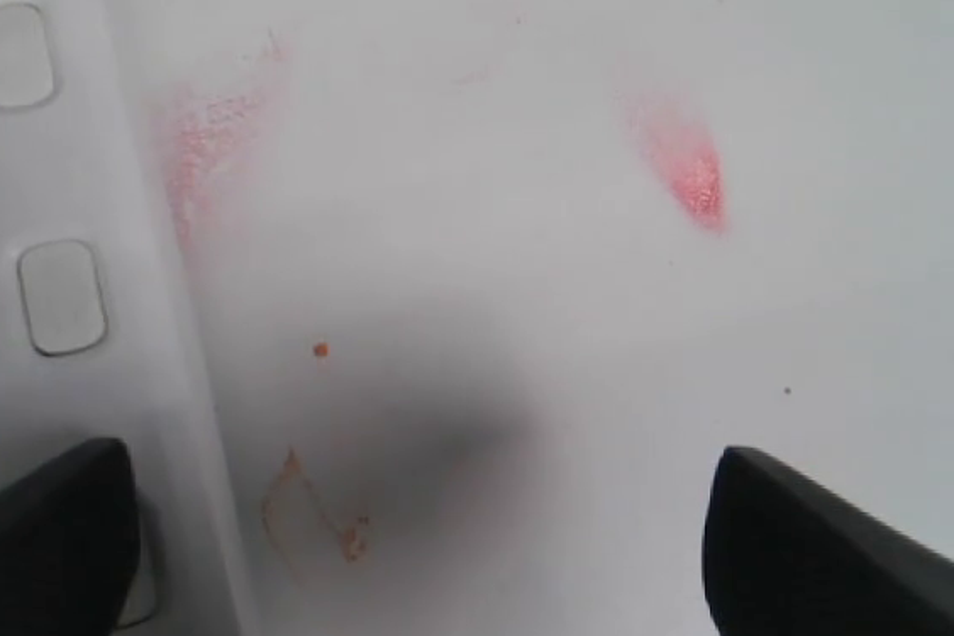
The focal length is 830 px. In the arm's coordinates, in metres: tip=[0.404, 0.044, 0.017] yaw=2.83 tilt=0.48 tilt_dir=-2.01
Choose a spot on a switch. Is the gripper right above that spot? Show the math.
Switch: at (11, 36)
Where the gripper would land: (399, 513)
Gap right in the image ~ -0.067 m
Gap up in the image ~ 0.079 m
Image right, in the arm's axes = (cos(yaw), sin(yaw)) = (cos(2.83), sin(2.83)) = (-0.952, 0.307)
Image up, in the arm's axes = (-sin(yaw), cos(yaw)) = (-0.307, -0.952)
Move = gap right * image right + gap up * image up = -0.067 * (-0.952, 0.307) + 0.079 * (-0.307, -0.952) = (0.040, -0.096) m
New position = tip + move = (0.404, 0.044) + (0.040, -0.096) = (0.444, -0.052) m
Distance to move = sqrt(0.040**2 + (-0.096)**2) = 0.104 m
Lined up (within 0.02 m)? 0.104 >= 0.02, so no
